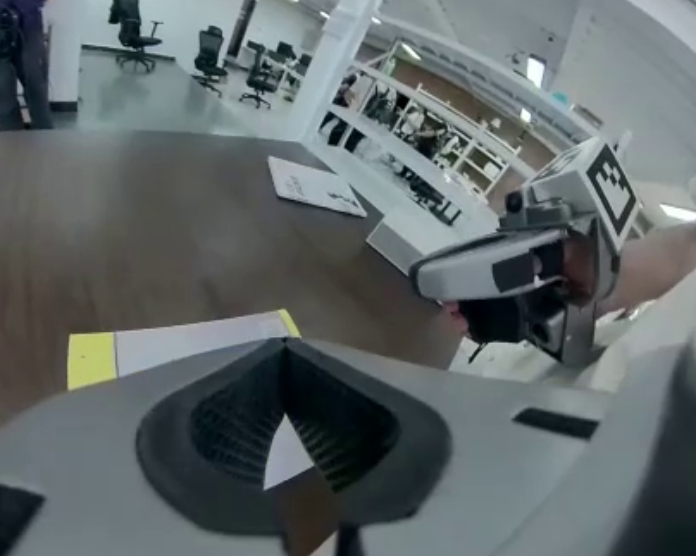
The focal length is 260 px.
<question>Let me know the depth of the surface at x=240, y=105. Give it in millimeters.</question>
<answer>3452mm</answer>
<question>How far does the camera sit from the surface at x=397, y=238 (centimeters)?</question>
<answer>60.8cm</answer>
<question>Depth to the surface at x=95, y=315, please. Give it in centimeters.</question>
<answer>21.1cm</answer>
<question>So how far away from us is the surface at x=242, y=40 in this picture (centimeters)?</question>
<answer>369.0cm</answer>
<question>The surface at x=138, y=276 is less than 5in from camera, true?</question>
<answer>No</answer>
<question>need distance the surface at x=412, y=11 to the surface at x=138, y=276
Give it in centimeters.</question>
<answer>500.3cm</answer>
